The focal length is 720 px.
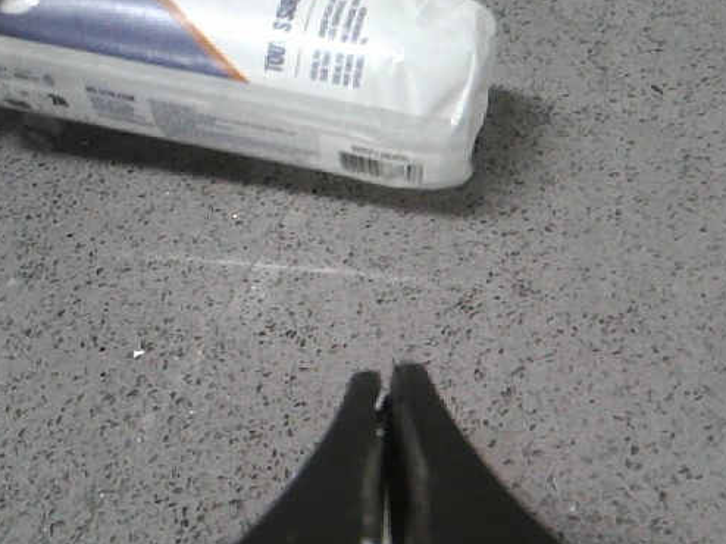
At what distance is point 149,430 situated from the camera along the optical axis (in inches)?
9.91

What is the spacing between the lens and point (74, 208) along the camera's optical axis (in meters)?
0.31

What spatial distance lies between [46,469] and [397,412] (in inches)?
7.59

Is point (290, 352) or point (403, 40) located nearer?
point (403, 40)

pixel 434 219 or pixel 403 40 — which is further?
pixel 434 219

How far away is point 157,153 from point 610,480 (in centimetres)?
22.5

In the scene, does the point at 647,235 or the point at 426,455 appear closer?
the point at 426,455

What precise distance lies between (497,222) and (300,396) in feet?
0.32

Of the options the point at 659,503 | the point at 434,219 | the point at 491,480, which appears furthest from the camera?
the point at 434,219

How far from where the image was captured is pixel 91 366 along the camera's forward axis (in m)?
0.27

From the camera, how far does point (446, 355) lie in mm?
251

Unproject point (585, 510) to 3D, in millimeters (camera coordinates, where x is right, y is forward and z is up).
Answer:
(66, 218, -70)

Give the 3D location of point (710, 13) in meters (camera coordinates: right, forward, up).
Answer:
(0.160, 0.324, 0.119)

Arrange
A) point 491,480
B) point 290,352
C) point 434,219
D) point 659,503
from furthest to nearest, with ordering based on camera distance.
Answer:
point 434,219, point 290,352, point 659,503, point 491,480

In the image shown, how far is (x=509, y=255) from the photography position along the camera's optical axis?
0.881 ft

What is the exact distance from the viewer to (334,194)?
0.30 m

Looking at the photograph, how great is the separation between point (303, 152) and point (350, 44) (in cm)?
4.4

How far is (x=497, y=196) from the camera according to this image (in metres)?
0.28

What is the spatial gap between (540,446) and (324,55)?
0.470 feet

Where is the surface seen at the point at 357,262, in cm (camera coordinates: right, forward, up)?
(-0.2, 27.6, 0.4)

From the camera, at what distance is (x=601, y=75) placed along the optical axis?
31.1 cm

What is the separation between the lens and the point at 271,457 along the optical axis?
9.46 inches

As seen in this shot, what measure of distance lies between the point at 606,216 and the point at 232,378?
0.15m
